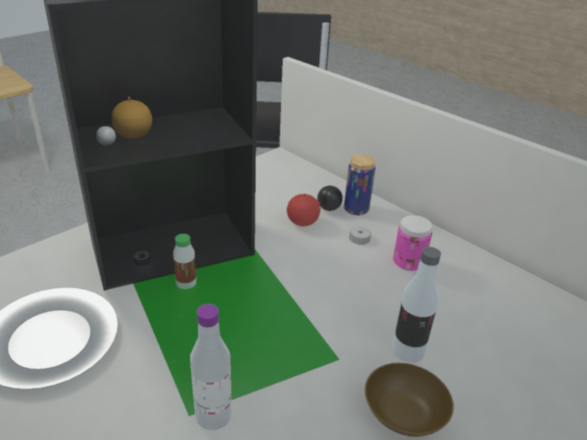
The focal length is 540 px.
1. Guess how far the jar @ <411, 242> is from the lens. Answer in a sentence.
I'd estimate 46.6 in.
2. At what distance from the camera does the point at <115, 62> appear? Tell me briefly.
Depth: 41.9 in.
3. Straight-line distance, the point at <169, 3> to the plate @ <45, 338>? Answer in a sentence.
The distance is about 27.1 in.
